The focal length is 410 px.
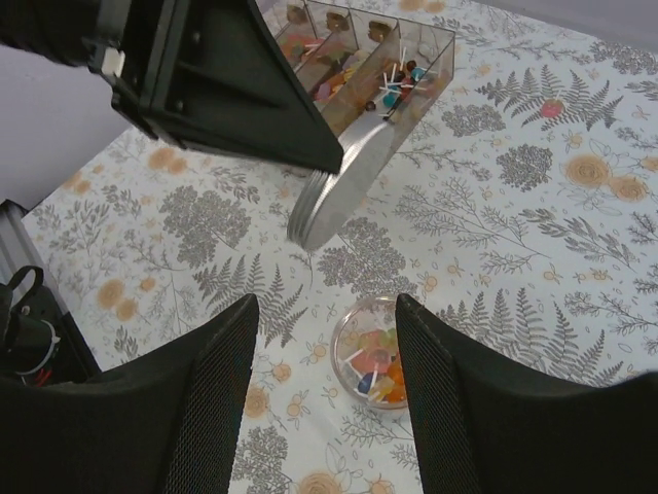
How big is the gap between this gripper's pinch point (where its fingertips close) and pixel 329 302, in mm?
280

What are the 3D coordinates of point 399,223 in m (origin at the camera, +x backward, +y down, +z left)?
(-0.448, -0.031, -0.078)

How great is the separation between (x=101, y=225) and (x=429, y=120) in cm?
47.7

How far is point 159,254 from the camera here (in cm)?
52.3

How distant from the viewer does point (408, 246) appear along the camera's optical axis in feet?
1.418

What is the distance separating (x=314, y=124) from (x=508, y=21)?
511 mm

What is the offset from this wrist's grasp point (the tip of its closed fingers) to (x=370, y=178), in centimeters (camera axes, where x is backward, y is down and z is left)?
(-7.2, -5.9, -2.4)

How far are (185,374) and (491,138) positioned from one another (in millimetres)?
470

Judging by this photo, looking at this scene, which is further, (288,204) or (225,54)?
(288,204)

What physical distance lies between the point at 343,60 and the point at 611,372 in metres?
0.508

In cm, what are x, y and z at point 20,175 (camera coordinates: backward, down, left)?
(-64.7, -12.3, 50.1)

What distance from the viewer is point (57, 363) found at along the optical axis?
47.9 centimetres

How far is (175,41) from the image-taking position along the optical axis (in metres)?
0.156

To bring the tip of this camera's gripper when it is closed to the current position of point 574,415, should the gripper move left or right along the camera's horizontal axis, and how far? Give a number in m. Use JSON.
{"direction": "right", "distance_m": 0.029}

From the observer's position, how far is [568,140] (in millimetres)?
438

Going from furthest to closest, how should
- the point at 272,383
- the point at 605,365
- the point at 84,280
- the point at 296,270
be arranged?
the point at 84,280
the point at 296,270
the point at 272,383
the point at 605,365

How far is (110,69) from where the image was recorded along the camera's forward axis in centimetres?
14.0

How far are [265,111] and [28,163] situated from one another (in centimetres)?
65.7

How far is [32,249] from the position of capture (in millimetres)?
597

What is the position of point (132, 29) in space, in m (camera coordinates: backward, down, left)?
(-0.153, -0.085, 0.076)

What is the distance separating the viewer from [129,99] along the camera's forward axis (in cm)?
15.8

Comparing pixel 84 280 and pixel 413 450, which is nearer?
pixel 413 450

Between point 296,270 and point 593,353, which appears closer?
point 593,353

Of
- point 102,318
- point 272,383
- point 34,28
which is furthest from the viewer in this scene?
point 102,318

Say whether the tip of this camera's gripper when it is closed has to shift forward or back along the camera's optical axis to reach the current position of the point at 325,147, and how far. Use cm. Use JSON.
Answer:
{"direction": "forward", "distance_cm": 3.4}

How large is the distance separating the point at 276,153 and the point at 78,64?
0.318ft

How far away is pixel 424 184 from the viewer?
0.462 metres
